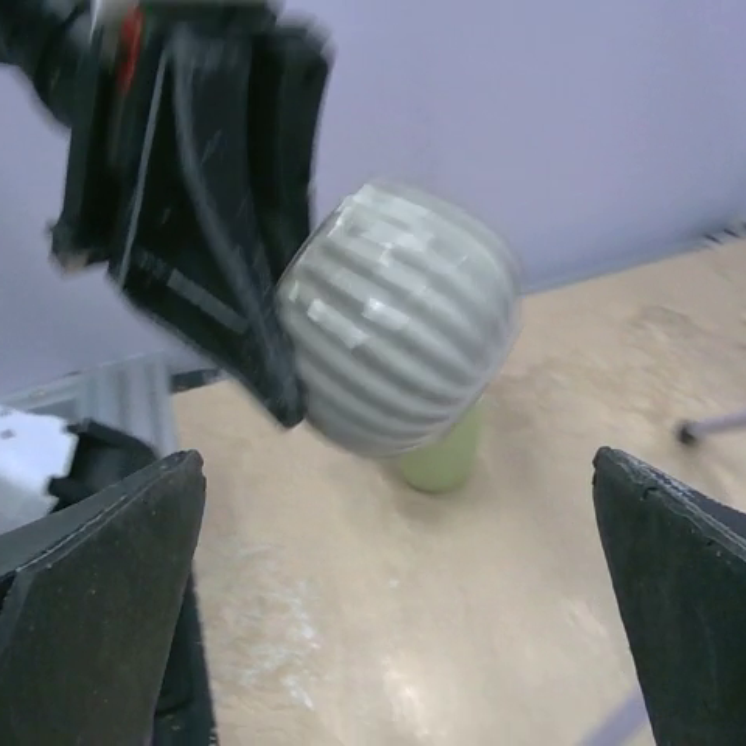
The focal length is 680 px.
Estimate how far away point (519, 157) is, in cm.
72.6
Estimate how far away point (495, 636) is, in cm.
46.8
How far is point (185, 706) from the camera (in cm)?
44.6
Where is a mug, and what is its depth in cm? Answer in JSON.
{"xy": [398, 319], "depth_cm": 21.2}
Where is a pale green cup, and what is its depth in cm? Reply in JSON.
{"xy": [448, 460], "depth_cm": 53.4}
